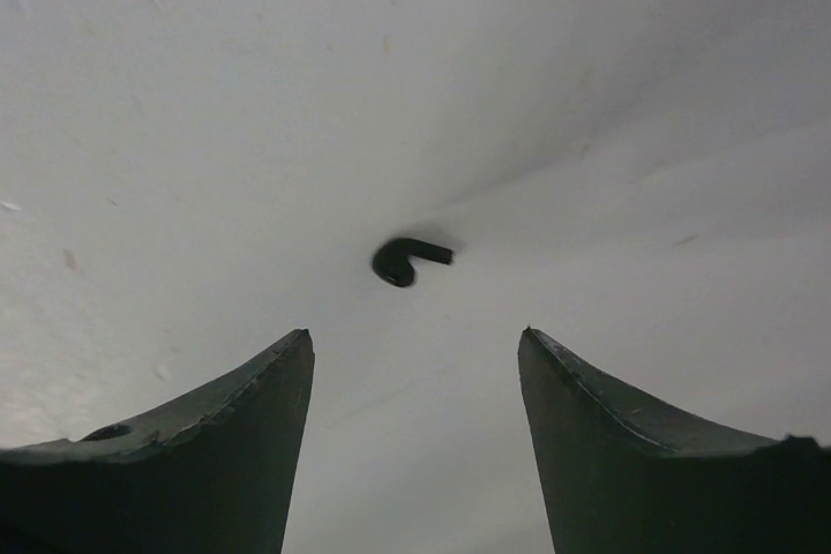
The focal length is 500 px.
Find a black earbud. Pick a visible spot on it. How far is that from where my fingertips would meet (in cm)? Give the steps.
Where the fingertips would meet: pixel (415, 336), depth ~ 14.9 cm
Black earbud: pixel (390, 259), depth ~ 18.1 cm
Forward = object depth - fingertip depth = 18.1 - 14.9 = 3.2 cm
Right of the fingertips ~ -0.9 cm
Down from the fingertips ~ -2.4 cm
Straight-line distance = sqrt(forward**2 + right**2 + down**2) = sqrt(3.2**2 + (-0.9)**2 + (-2.4)**2) = 4.1 cm
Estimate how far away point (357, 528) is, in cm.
27.2
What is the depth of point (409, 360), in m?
0.216
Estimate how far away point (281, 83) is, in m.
0.150
